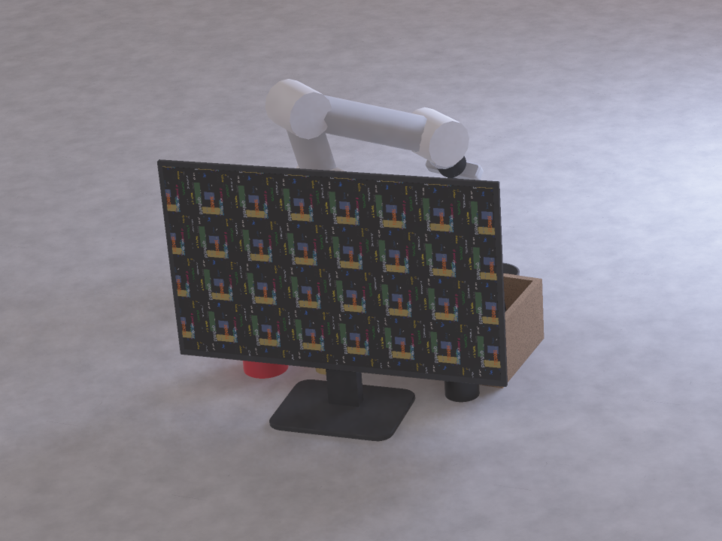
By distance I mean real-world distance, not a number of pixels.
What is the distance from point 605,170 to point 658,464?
124.5cm

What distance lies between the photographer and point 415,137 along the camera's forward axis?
11.787 ft

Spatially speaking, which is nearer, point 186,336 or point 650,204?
point 186,336

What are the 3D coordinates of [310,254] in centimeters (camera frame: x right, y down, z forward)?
(-8.4, -2.7, 312.0)

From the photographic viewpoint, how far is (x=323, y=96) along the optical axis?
353.5 centimetres

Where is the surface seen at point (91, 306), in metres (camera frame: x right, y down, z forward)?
(-0.525, 0.070, 3.690)

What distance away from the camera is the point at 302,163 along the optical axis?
360.5 centimetres

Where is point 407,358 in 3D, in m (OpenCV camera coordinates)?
(0.077, 0.145, 3.144)

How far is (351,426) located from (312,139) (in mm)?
654

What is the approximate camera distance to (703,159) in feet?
13.644

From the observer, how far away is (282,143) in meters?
4.423

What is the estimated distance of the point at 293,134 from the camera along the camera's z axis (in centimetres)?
357.3

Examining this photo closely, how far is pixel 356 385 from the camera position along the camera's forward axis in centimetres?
321.3

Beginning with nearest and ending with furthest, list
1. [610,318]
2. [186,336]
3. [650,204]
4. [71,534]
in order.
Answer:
1. [71,534]
2. [186,336]
3. [610,318]
4. [650,204]

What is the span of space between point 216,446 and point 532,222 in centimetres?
103.6

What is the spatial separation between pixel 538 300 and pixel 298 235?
50.9cm

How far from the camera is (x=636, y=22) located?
507.2cm

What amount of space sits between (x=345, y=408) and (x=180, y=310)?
13.00 inches

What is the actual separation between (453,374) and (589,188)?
104.7 cm

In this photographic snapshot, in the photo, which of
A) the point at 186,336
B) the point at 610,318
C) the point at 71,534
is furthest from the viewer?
the point at 610,318

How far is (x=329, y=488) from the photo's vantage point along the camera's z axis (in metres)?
3.015

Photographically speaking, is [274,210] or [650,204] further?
[650,204]
